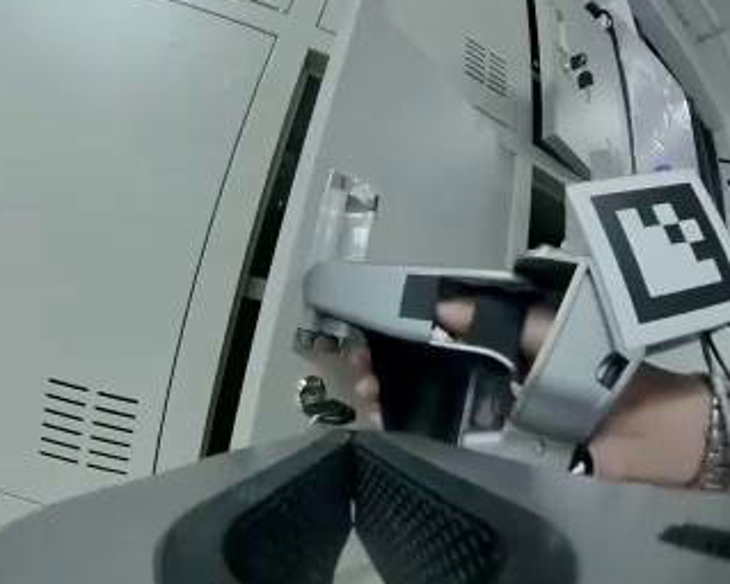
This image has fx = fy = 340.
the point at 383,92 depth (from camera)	21.9 cm
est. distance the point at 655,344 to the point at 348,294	11.8 cm
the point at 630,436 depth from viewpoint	11.4 cm
